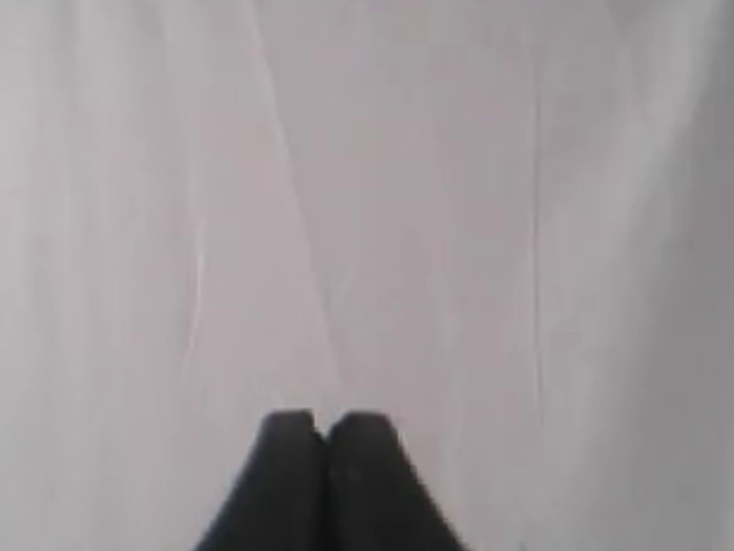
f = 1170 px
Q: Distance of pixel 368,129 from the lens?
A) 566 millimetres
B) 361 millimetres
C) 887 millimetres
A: C)
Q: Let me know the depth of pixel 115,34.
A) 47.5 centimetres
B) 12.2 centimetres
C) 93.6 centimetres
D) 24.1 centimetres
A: C)
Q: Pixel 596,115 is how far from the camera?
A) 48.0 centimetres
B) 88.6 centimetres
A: B)
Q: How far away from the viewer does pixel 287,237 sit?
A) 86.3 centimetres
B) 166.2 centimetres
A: A)
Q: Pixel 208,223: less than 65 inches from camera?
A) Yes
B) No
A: A)
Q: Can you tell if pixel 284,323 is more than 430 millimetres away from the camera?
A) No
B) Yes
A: B)
